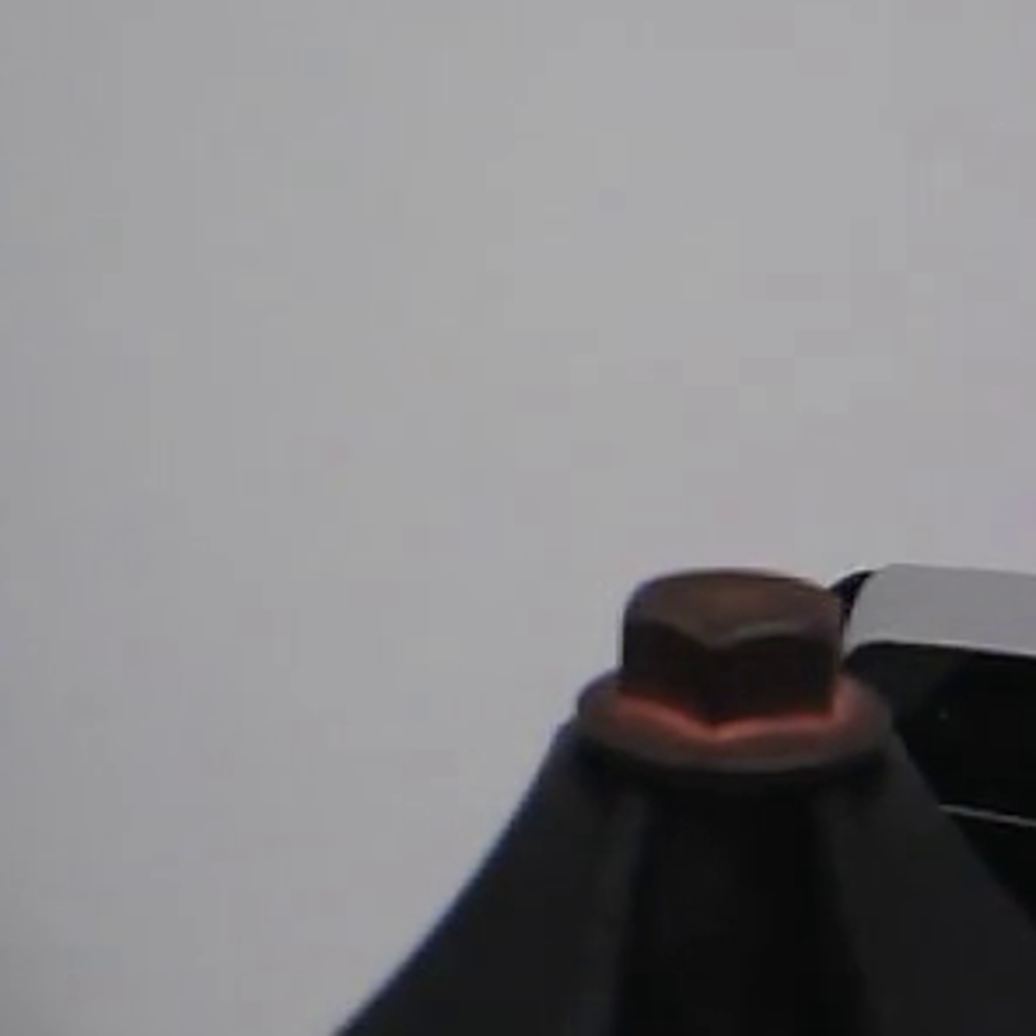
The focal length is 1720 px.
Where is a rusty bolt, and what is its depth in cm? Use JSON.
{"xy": [729, 652], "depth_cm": 10.6}
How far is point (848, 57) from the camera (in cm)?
61.6
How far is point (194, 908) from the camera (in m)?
0.697
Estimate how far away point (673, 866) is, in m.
0.103
